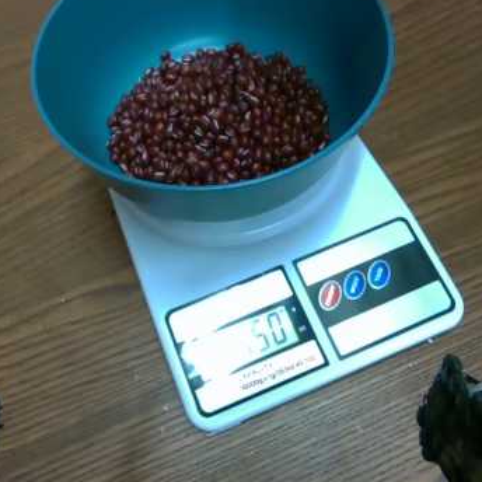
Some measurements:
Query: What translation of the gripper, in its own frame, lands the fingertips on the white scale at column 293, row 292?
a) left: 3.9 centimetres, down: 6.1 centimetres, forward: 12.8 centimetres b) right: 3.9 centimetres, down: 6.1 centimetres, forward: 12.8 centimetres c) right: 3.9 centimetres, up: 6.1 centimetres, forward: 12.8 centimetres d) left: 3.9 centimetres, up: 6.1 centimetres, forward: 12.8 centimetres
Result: b
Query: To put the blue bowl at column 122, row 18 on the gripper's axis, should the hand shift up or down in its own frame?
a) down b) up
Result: b
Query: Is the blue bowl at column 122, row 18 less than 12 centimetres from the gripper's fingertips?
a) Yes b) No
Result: b
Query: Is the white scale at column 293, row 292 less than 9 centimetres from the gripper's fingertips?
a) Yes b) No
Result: b
